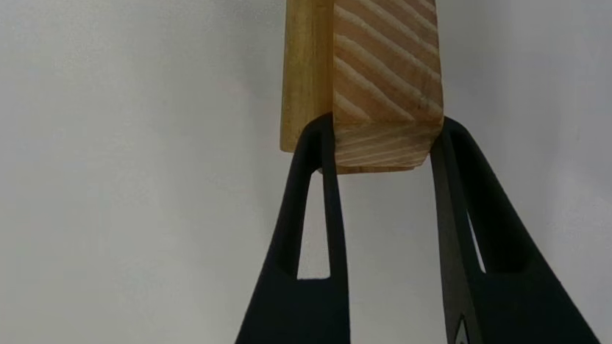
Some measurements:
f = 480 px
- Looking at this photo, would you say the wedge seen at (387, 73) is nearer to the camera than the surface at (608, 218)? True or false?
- True
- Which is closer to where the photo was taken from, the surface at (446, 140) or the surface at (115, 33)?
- The surface at (446, 140)
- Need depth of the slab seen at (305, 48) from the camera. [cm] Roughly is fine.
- Approx. 12 cm
